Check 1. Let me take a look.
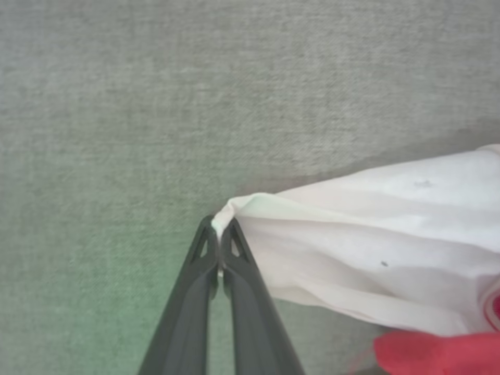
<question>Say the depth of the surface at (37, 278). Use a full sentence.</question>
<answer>The range from the camera to the surface at (37, 278) is 10.2 centimeters.</answer>
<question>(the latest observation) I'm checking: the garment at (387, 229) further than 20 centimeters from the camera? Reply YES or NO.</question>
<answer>NO.</answer>
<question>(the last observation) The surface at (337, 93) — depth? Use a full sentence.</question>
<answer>In camera coordinates, the surface at (337, 93) has a depth of 11.1 centimeters.</answer>
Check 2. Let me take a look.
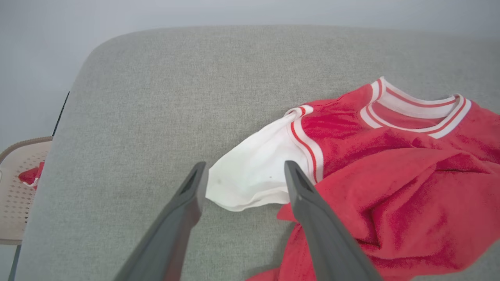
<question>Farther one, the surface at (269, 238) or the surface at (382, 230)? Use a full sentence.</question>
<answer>Between the surface at (269, 238) and the surface at (382, 230), the one lying at greater depth is the surface at (269, 238).</answer>
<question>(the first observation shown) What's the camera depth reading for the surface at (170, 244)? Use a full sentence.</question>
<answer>From the lens, the surface at (170, 244) is about 10.8 centimeters away.</answer>
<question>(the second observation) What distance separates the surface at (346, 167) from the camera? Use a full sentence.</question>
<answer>Looking through the camera, the surface at (346, 167) is about 18.5 centimeters away.</answer>
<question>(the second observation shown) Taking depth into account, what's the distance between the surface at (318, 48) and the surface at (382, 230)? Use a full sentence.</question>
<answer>Taking depth into account, the surface at (318, 48) and the surface at (382, 230) are 25.6 centimeters apart.</answer>
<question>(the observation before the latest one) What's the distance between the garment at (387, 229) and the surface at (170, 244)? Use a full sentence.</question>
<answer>The vector from the garment at (387, 229) to the surface at (170, 244) has a length of 8.9 centimeters.</answer>
